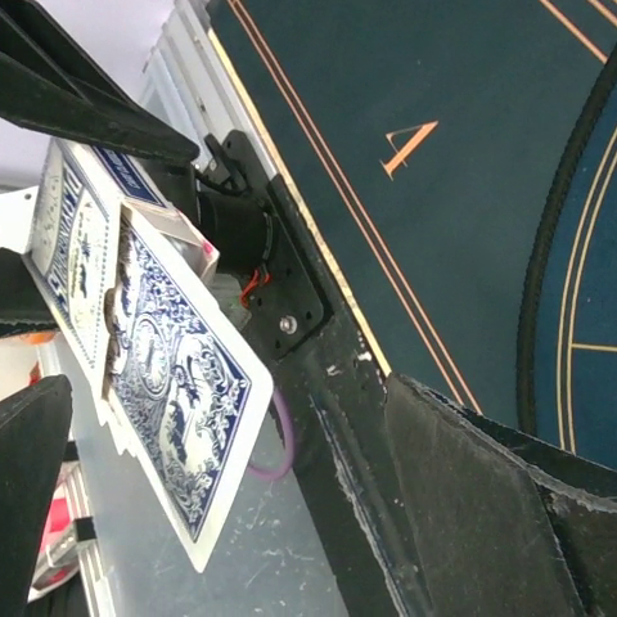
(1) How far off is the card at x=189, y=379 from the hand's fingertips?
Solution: 25 millimetres.
